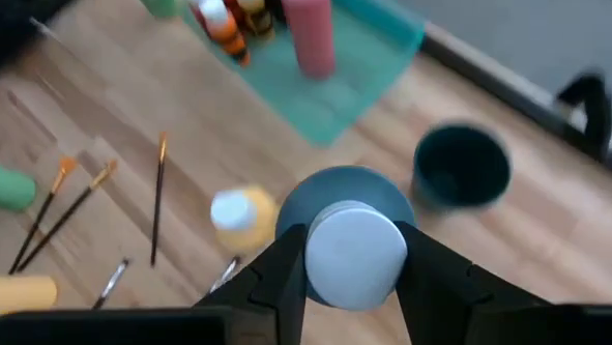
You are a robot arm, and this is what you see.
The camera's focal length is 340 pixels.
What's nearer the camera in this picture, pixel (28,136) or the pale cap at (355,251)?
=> The pale cap at (355,251)
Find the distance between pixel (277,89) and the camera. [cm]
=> Approximately 45.1 cm
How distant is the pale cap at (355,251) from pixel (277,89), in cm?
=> Approximately 39.2 cm
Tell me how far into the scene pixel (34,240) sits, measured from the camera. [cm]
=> Approximately 43.5 cm
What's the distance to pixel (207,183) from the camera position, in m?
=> Approximately 0.425 m
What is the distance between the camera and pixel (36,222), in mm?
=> Approximately 439 mm
